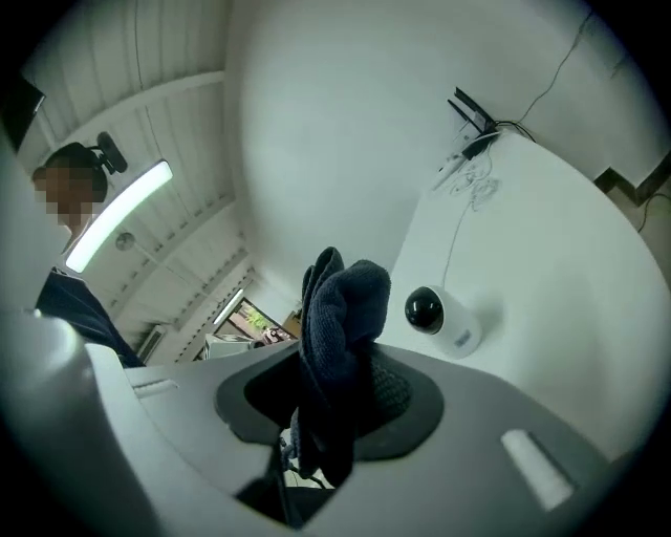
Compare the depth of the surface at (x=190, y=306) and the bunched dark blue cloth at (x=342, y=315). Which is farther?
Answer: the surface at (x=190, y=306)
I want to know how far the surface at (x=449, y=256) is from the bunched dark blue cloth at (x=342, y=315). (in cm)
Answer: approx. 38.6cm
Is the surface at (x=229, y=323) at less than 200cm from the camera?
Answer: no
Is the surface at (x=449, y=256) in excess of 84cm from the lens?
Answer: no
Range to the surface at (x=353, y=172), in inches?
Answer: approx. 41.9in
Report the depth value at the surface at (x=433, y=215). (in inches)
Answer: approx. 22.4in
